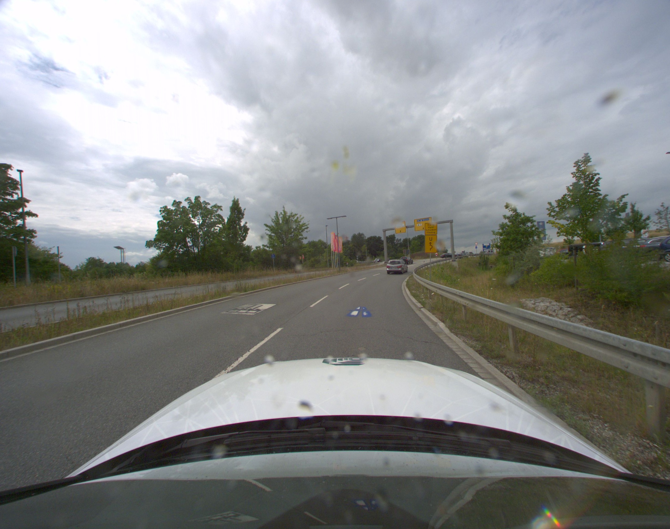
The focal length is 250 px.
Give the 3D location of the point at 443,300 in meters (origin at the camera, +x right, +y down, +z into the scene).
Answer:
(2.97, 1.07, 7.19)

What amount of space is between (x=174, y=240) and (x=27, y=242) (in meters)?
9.28

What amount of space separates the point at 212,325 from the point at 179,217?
2635 centimetres

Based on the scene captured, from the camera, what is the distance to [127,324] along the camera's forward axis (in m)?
6.17

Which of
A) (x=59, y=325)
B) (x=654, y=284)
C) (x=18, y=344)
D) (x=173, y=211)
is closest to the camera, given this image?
(x=18, y=344)

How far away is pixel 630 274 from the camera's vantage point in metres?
8.29

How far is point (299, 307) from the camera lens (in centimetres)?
890

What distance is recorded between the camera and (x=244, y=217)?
25.1 metres

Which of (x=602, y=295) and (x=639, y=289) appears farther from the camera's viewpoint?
(x=602, y=295)

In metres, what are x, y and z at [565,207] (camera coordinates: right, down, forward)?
(8.96, -2.20, 9.95)

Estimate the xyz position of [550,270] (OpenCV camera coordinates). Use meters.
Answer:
(10.03, 0.37, 11.93)

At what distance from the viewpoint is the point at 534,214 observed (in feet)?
56.7

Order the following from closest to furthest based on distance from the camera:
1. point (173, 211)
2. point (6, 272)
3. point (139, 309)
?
point (139, 309) → point (6, 272) → point (173, 211)

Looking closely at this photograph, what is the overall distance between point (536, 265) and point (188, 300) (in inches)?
733

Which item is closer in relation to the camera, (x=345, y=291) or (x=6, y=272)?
(x=345, y=291)

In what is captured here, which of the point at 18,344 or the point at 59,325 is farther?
the point at 59,325

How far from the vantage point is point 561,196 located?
10152 mm

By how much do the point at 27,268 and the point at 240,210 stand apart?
1605 cm

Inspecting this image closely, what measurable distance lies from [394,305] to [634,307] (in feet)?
25.6

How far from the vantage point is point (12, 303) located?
9.44 m

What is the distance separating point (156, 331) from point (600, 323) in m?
12.8

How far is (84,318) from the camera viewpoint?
690 cm

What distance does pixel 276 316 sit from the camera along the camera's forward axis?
7.34 m
